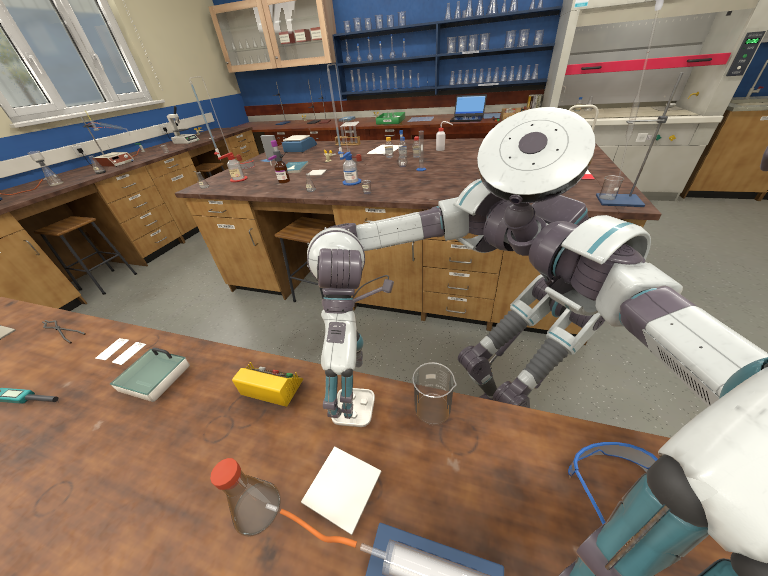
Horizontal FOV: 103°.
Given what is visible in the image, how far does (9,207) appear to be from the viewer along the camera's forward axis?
7.076 feet

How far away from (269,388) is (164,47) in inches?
191.55

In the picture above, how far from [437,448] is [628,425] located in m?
1.45

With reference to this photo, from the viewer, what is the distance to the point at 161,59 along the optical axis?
360.5 centimetres

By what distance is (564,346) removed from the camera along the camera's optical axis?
3.601ft

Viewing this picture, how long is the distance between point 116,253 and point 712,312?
4848mm

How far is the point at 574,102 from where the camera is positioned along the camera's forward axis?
11.763 ft

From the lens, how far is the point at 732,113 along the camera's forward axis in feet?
9.53

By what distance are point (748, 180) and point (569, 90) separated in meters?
2.04

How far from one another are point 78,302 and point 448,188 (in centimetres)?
326.9

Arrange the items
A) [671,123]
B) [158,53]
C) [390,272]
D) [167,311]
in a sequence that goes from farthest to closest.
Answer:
[158,53] → [671,123] → [167,311] → [390,272]

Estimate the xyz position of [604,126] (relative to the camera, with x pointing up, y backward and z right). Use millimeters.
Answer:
(1683, -3175, 2298)

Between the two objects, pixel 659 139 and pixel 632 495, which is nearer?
pixel 632 495

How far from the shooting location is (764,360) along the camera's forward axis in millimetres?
138

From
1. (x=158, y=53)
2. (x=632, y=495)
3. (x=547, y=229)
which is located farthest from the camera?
(x=158, y=53)

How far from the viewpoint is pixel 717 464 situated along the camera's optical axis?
0.352 ft

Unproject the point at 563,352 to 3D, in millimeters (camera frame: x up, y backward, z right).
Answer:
(-234, -1104, 650)

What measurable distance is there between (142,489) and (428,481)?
560mm

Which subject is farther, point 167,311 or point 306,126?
point 306,126

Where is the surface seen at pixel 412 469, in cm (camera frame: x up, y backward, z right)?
(-35.1, -59.0, 5.5)

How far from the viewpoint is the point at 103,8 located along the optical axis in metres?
3.08

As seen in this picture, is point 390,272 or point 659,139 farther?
point 659,139

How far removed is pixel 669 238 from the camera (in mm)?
2810
